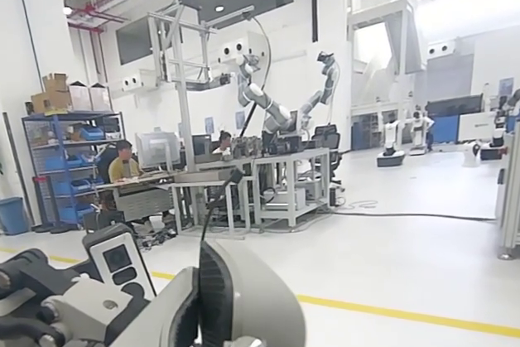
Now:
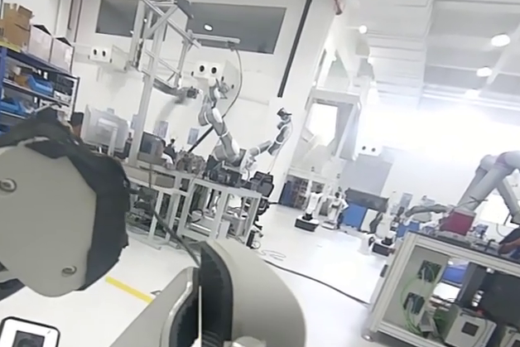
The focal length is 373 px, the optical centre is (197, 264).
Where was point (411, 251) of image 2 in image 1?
out of view
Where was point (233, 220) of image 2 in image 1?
[307, 186]
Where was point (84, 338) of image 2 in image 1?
hidden
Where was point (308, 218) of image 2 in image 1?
[390, 152]
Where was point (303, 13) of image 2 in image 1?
out of view
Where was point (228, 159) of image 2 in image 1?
[282, 127]
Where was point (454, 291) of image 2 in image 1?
out of view
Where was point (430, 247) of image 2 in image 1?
out of view
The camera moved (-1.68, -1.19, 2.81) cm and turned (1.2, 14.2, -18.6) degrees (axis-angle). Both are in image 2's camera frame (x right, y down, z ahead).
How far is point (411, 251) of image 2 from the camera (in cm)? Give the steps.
Same point in image 1: out of view, so can't triangulate
Depth ≈ 285.9 cm
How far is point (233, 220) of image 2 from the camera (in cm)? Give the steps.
Same point in image 1: (307, 186)
Lens distortion: small
Without the rotation = (307, 186) rotated by (-1.2, -14.2, 18.6) degrees = (230, 220)
Shift in x = 230 − 233 = -3 px, too small to triangulate
Depth ≈ 434.7 cm
